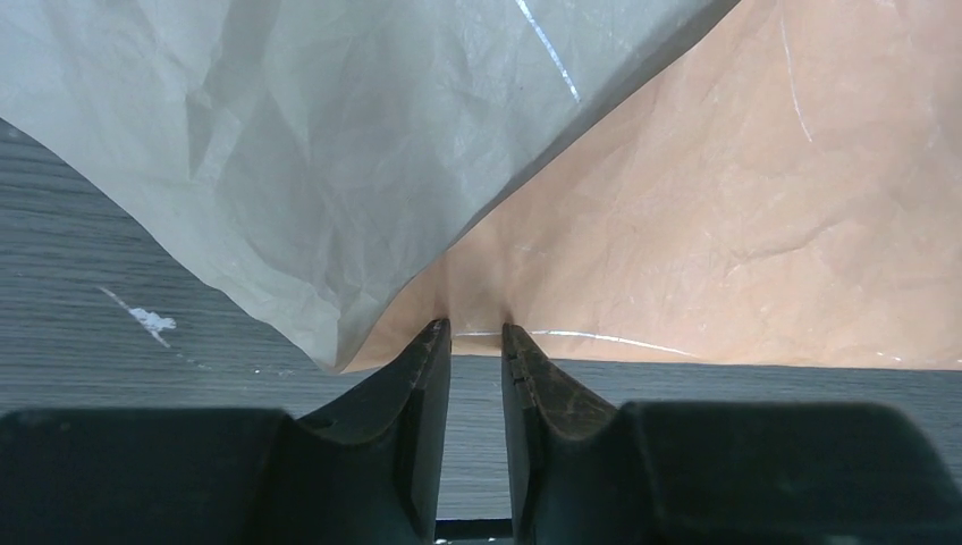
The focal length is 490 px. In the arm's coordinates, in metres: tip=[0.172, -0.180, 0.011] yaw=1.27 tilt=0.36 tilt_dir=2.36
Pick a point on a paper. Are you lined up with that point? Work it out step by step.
Paper: at (733, 233)
Spot straight below the gripper: (469, 329)
Offset right in the picture ≈ 0.079 m
Offset up in the picture ≈ 0.029 m
Picture right, in the arm's axes = (cos(yaw), sin(yaw)) = (cos(1.27), sin(1.27)) = (0.296, 0.955)
Picture up, in the arm's axes = (-sin(yaw), cos(yaw)) = (-0.955, 0.296)
Move = offset right × picture right + offset up × picture up = 0.079 × (0.296, 0.955) + 0.029 × (-0.955, 0.296) = (-0.004, 0.084) m
Target = tip + move = (0.172, -0.180) + (-0.004, 0.084) = (0.168, -0.096) m
Length of the move = √((-0.004)² + 0.084²) = 0.084 m
Lined up (within 0.02 m)? 0.084 ≥ 0.02, so no
